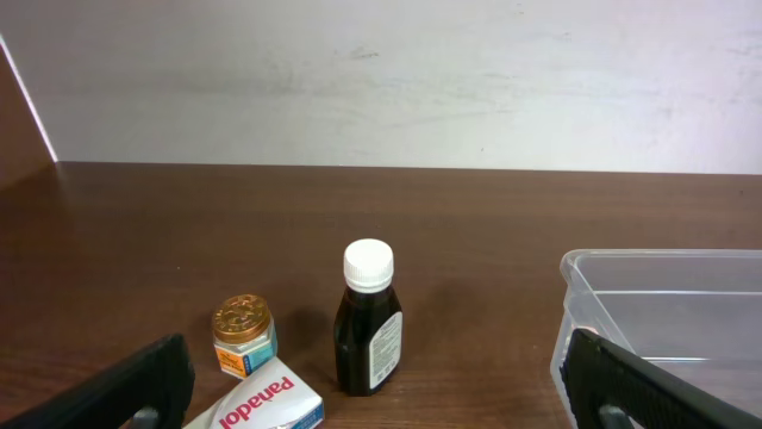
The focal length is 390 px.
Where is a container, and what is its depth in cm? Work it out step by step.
Pixel: (242, 319)
Edge pixels: (214, 343), (274, 328)
Size in pixels = sqrt((274 - 214)**2 + (343 - 328)**2) = 62 px
Physical size ~ 4.0 cm
Depth = focal length * physical size / size in pixels = 390 * 4.0 / 62 = 25.2 cm
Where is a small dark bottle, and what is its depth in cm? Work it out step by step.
Pixel: (369, 316)
Edge pixels: (336, 317), (401, 317)
Size in pixels = 401 - 336 = 65 px
Physical size ~ 4.3 cm
Depth = focal length * physical size / size in pixels = 390 * 4.3 / 65 = 25.8 cm
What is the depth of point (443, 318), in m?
0.338
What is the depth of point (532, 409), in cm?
26.4
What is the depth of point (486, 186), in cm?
56.9
